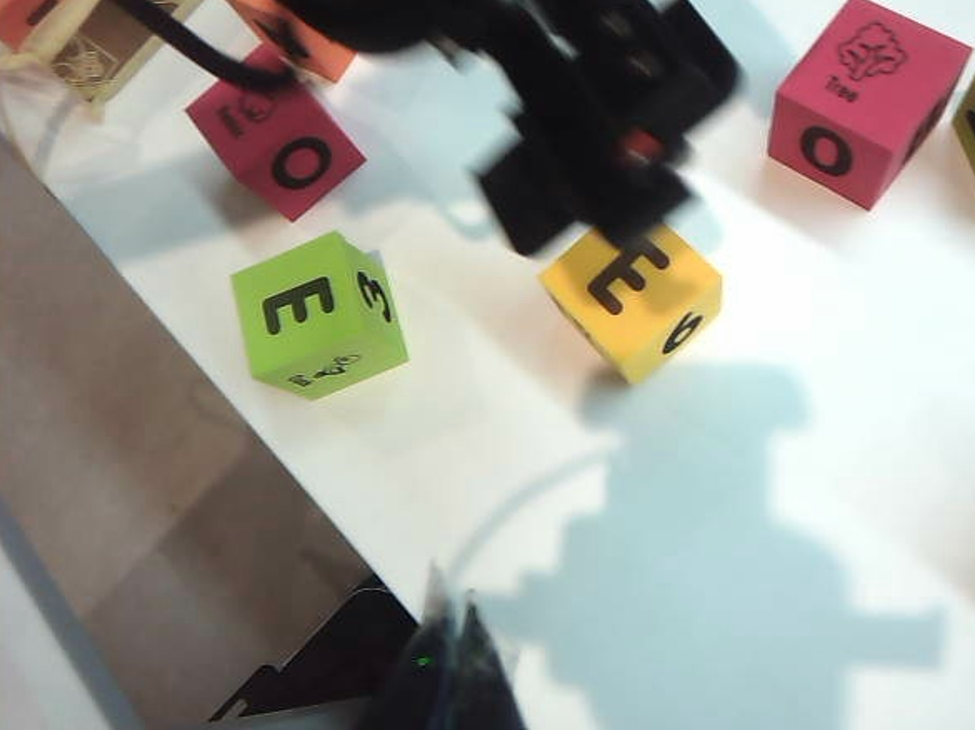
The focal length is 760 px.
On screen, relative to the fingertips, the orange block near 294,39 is higher.
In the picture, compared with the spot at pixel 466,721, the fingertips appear higher.
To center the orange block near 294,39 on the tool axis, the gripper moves 11.5 cm to the left and 0.6 cm up.
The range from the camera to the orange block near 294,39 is 38.0 cm.
